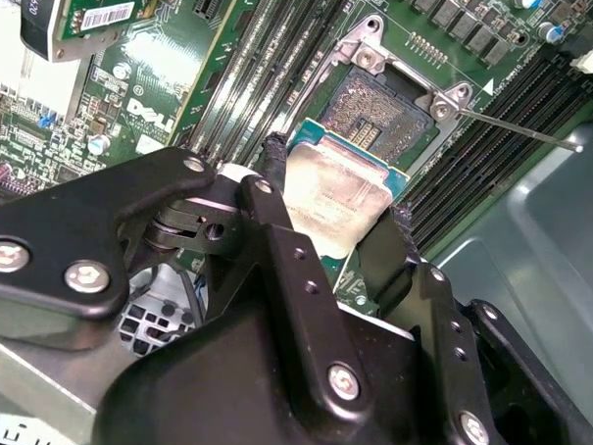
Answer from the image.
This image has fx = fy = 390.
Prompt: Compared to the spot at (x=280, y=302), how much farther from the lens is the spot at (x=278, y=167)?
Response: Around 5.4 cm.

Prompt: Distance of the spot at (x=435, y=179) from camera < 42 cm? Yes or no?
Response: Yes.

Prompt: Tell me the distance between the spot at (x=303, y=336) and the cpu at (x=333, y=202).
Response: Around 8.6 cm.

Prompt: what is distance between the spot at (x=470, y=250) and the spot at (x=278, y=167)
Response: Around 15.4 cm.

